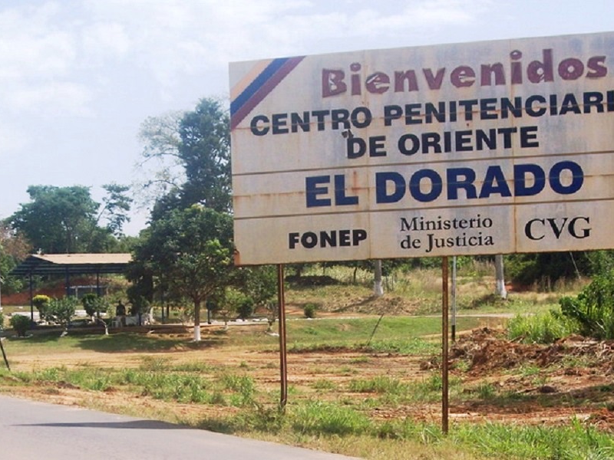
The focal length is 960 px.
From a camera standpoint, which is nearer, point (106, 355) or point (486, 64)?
point (486, 64)

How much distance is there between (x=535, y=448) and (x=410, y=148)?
3976 millimetres

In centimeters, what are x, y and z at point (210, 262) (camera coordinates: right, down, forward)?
(-405, 137, 4038)

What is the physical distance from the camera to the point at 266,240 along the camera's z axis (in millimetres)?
12638

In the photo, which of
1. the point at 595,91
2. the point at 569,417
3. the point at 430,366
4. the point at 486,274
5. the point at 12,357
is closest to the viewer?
the point at 595,91

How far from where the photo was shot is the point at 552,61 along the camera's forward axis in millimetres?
12018

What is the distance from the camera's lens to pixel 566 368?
2063 centimetres

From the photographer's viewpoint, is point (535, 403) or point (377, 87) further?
point (535, 403)

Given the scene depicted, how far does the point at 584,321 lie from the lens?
83.6ft

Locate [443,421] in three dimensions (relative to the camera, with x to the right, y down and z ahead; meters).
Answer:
(1.65, 2.33, 11.82)

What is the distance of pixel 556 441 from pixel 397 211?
338 cm

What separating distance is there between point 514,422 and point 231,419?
4108 mm

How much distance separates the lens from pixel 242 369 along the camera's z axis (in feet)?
90.1

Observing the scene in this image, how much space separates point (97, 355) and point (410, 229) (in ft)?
83.4

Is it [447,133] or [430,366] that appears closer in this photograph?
[447,133]

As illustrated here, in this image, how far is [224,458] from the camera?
395 inches

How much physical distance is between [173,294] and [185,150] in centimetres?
2379

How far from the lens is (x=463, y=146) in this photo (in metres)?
12.1

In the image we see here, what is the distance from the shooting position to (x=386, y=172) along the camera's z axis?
12.3m

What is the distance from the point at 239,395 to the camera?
58.8 feet

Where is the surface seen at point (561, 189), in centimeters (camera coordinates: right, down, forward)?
(311, -49, 1198)

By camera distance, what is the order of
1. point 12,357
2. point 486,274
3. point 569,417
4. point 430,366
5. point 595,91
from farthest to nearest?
point 486,274 > point 12,357 > point 430,366 > point 569,417 > point 595,91

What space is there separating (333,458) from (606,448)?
9.40 ft
